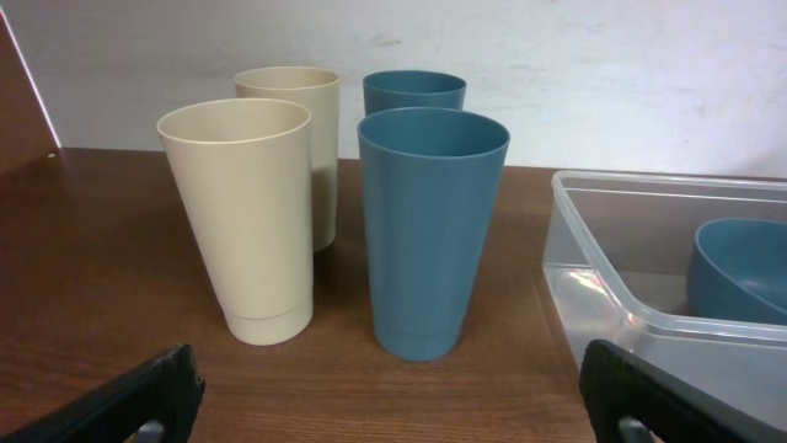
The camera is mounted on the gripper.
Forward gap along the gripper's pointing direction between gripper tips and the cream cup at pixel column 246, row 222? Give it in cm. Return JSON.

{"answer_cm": 14.5}

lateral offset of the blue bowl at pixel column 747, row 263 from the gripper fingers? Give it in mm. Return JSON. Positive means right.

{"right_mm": 319}

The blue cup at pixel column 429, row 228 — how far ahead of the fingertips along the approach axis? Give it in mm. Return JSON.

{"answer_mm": 131}

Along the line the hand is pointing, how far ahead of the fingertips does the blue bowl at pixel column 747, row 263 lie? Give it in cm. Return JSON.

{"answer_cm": 23.5}

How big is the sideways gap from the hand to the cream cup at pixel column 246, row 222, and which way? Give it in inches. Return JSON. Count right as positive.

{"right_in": -3.5}

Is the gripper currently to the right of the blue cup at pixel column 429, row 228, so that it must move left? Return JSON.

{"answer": false}

